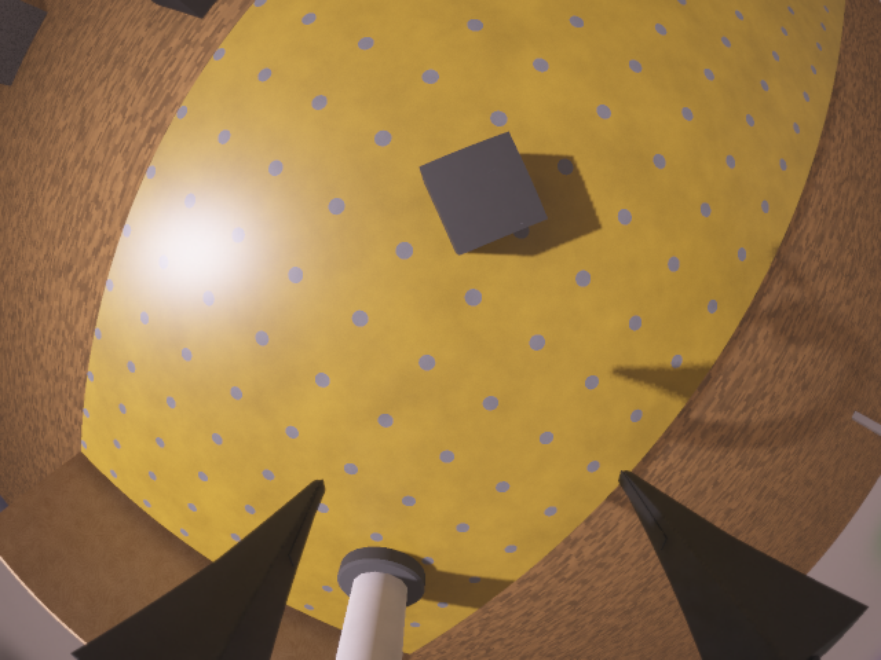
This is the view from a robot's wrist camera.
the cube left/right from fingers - 11 mm right.
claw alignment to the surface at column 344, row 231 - 81 mm left, 82 mm up.
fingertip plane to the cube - 111 mm.
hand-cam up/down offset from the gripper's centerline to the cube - 102 mm up.
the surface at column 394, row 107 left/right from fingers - 45 mm left.
